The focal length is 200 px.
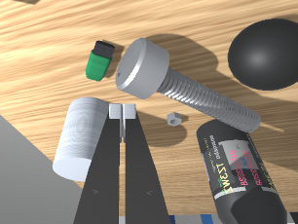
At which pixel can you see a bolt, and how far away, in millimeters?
(176, 86), 141 millimeters

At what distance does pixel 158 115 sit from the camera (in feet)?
0.684

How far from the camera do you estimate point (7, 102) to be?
0.592 feet

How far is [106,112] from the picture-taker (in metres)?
0.183

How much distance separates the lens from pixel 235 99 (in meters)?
0.196

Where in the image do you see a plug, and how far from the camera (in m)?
(100, 60), 0.141 m

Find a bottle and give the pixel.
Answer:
(246, 199)

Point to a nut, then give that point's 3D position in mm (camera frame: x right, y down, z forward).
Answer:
(173,116), at (22, 3, 202)

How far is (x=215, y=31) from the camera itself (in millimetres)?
140

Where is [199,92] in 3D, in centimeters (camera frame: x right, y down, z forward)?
(3.5, -1.4, 15.1)

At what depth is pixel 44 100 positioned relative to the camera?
181mm

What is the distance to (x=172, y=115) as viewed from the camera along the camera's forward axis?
8.03 inches

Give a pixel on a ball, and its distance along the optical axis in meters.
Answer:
[272,54], 0.114 meters

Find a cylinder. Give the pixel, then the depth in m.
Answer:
[80,137], 0.154 m

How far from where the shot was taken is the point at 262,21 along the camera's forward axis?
0.402 feet
